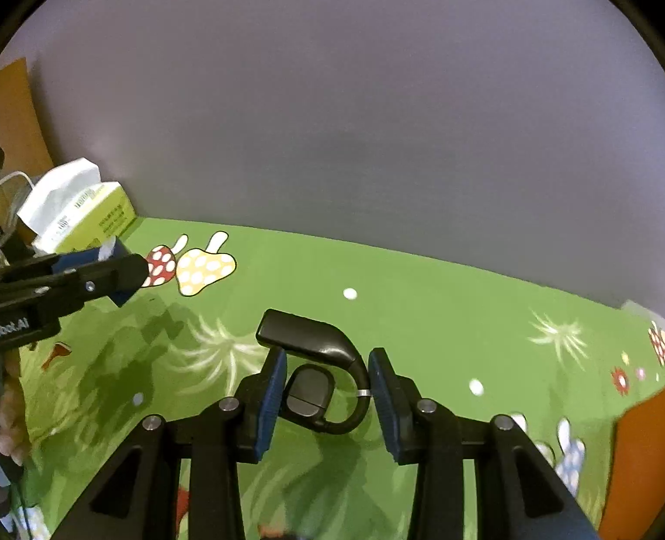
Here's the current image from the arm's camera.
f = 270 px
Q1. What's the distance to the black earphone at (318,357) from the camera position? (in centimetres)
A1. 11.5 centimetres

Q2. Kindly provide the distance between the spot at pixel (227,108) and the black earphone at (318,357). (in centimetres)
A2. 18.3 centimetres

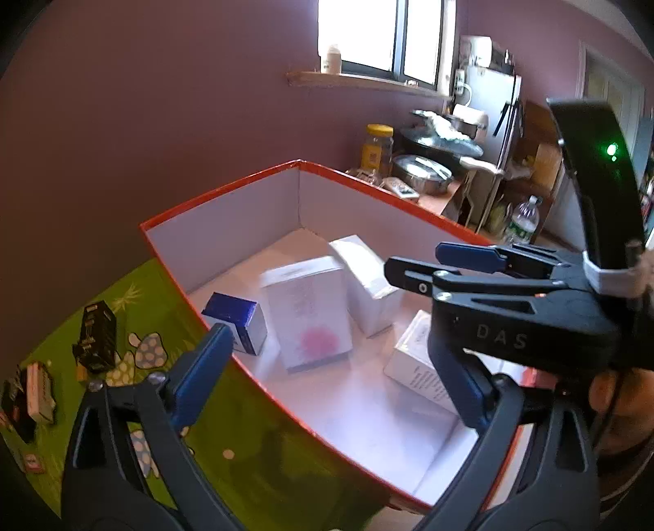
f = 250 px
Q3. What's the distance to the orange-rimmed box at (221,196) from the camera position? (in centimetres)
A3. 28.0 centimetres

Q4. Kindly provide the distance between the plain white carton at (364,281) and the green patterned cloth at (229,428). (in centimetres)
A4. 20.0 centimetres

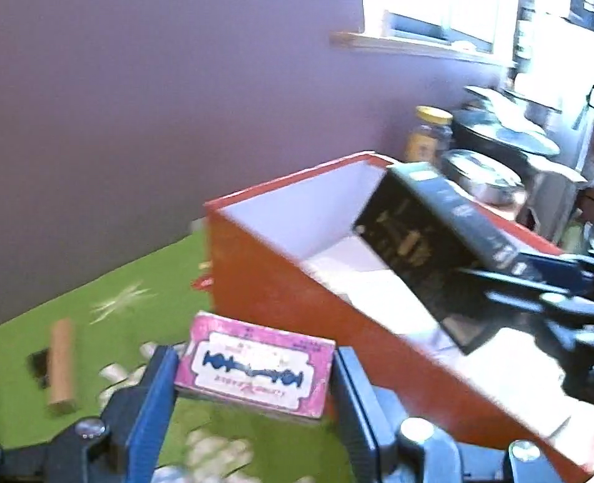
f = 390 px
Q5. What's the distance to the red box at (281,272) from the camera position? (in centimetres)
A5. 25.7 centimetres

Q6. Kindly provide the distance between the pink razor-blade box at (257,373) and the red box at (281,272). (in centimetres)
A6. 14.0 centimetres

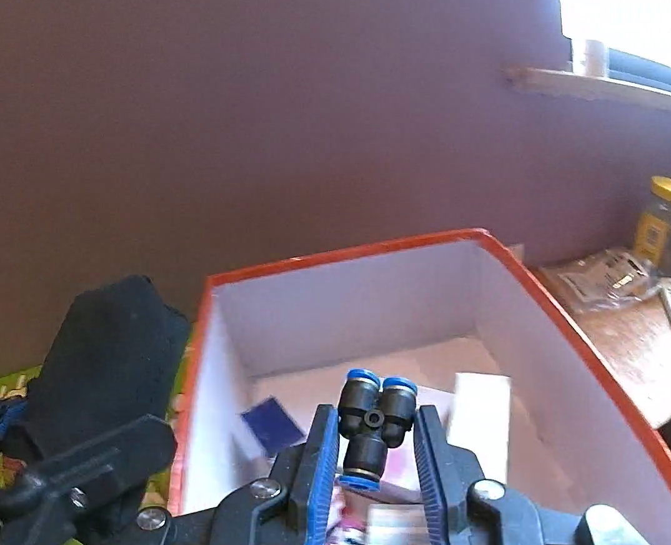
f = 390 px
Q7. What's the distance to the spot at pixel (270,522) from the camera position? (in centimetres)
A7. 6.5 centimetres

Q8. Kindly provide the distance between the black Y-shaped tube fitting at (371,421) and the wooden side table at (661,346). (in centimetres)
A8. 46.8 centimetres

